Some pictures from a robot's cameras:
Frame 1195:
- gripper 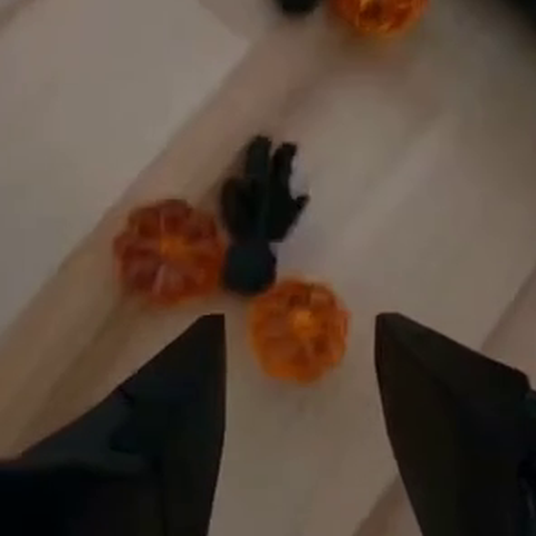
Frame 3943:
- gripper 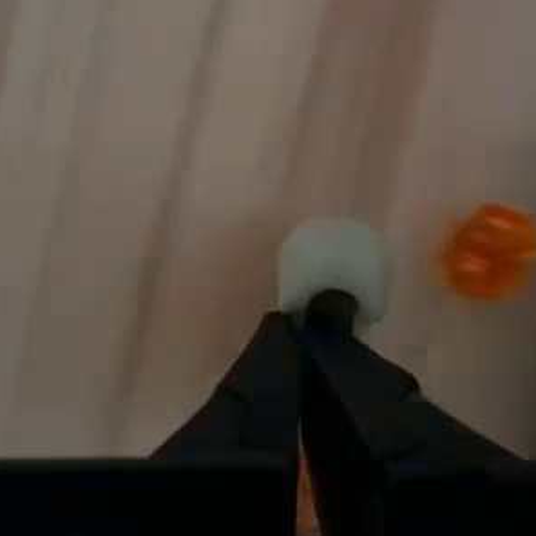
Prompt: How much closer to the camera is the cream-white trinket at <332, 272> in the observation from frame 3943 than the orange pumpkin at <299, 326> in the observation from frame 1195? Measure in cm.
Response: 2.4 cm

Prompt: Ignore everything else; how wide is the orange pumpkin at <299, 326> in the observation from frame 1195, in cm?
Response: 2.3 cm

